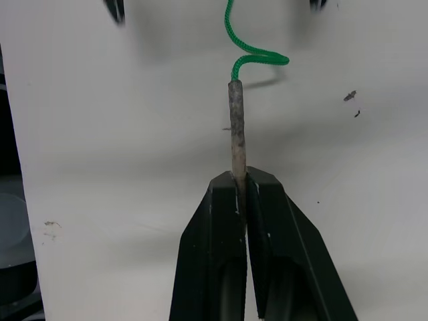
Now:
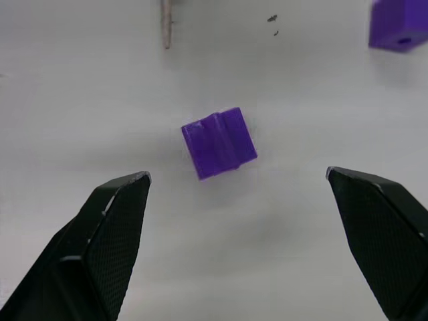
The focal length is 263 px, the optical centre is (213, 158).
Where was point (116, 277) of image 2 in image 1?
on the gripper
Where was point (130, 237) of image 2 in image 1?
on the gripper
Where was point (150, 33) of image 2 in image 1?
[203, 148]
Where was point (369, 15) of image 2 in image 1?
out of view
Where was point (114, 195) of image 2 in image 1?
on the gripper
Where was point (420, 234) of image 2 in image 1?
on the gripper
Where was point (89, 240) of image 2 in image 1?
on the gripper
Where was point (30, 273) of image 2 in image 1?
on the gripper
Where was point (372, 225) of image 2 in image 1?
on the gripper
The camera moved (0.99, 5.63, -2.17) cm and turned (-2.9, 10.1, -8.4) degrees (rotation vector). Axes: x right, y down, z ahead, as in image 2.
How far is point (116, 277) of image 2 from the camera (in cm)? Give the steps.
Match in image 1: it moves with the camera, so can't triangulate
Depth by eye ≈ 6.9 cm
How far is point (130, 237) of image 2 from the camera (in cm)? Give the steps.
Match in image 1: it moves with the camera, so can't triangulate
Depth by eye ≈ 8.0 cm
